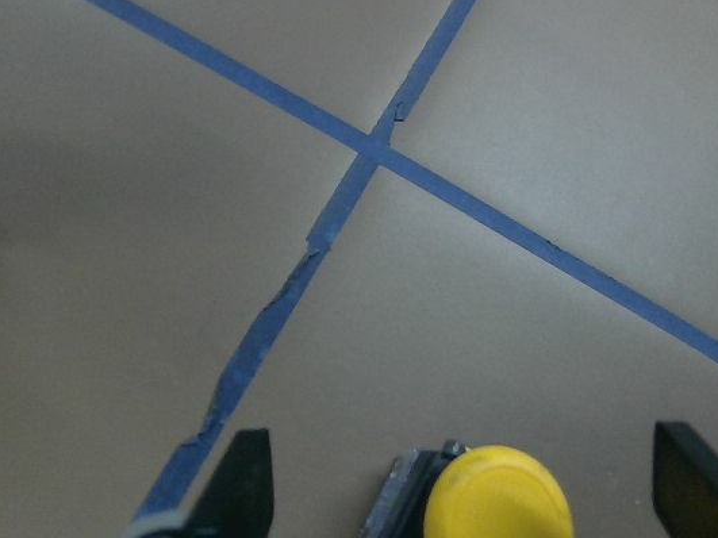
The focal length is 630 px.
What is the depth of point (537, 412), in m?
0.25
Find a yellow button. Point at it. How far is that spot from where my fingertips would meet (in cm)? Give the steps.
Where the fingertips would meet: pixel (457, 440), depth ≈ 16.0 cm
Yellow button: pixel (494, 491), depth ≈ 14.9 cm
Forward = object depth - fingertip depth = 14.9 - 16.0 = -1.1 cm
Right of the fingertips ≈ 0.8 cm
Down from the fingertips ≈ 0.8 cm
Distance = √(forward² + right² + down²) = √((-1.1)² + 0.8² + 0.8²) = 1.6 cm
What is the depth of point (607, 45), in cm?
33.9
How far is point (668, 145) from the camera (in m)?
0.33
